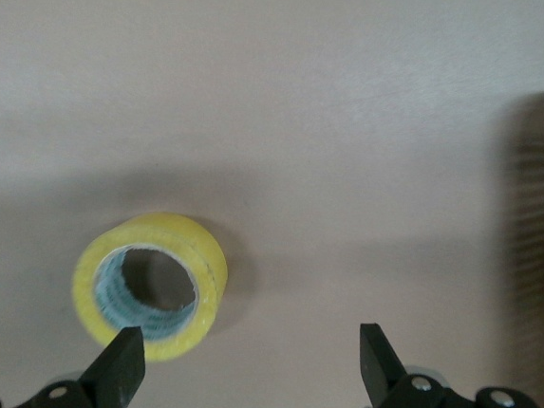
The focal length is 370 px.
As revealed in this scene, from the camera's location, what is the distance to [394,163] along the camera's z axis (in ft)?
0.989

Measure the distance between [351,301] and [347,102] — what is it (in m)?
0.171

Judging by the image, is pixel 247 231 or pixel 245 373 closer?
pixel 247 231

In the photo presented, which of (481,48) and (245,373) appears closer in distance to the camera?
(481,48)

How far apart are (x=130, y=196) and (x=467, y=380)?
342mm

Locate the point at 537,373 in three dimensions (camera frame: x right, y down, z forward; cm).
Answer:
(23.8, 15.2, 32.6)

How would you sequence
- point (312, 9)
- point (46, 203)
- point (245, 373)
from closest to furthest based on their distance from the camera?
point (312, 9) → point (46, 203) → point (245, 373)

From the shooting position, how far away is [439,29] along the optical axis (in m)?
0.282

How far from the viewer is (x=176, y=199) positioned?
1.026 ft

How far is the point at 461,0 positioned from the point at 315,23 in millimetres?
114

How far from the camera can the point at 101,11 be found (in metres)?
0.286

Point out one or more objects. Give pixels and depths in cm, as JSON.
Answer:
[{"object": "tape", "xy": [151, 287], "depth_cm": 32.8}]

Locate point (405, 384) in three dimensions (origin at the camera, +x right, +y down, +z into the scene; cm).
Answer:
(3.8, 5.2, 10.4)

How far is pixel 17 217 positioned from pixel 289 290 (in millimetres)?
245

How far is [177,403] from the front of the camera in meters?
0.346

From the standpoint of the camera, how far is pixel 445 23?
0.920ft

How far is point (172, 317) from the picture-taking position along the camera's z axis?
0.320 meters

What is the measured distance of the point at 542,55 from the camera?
282 mm
